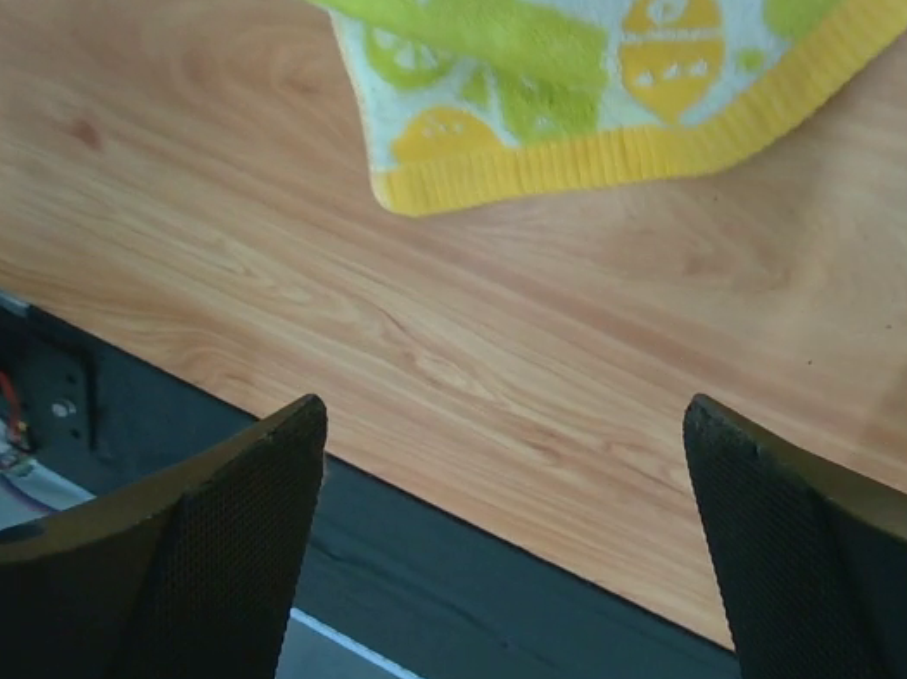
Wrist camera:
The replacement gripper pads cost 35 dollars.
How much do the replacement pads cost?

35 dollars

Euclidean distance, fingertips → the black strip at pixel 484,595? Answer in meters. Just the number.

0.216

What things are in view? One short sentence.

A patterned cloth on a wood-grain surface, two dark gripper fingers, a dark band along the surface's edge, and some wires at the left.

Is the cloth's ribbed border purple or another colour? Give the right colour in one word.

Yellow

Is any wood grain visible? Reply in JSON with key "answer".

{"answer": "yes"}

